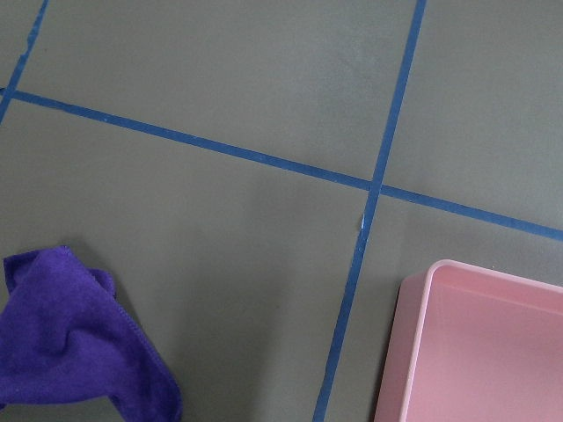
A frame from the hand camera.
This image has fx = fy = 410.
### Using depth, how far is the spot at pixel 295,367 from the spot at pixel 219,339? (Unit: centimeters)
Approximately 7.6 cm

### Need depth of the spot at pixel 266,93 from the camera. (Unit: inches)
Approximately 16.9 in

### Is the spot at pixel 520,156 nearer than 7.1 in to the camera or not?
Nope

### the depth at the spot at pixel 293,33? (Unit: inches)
Approximately 17.4 in

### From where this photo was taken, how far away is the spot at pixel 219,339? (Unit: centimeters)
Approximately 38.8 cm

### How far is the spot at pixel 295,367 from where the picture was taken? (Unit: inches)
Approximately 15.0 in

